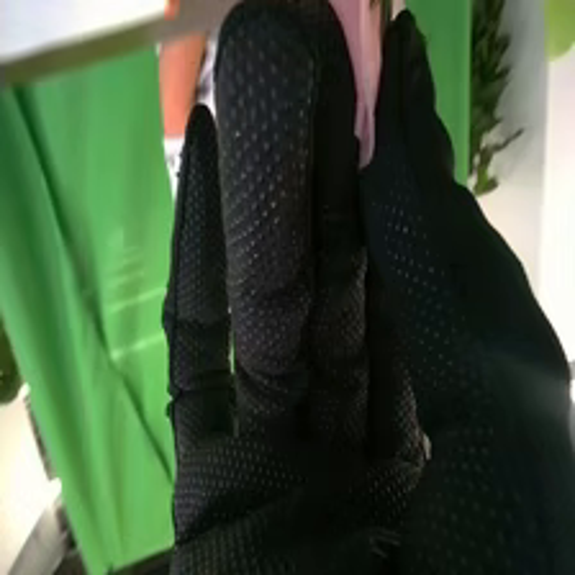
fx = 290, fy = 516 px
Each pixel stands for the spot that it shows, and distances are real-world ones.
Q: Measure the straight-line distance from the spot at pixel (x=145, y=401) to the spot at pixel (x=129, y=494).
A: approx. 0.25 m
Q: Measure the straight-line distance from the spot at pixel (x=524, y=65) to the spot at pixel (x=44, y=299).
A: approx. 2.86 m
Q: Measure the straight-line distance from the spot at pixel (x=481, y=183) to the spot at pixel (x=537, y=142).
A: approx. 0.37 m
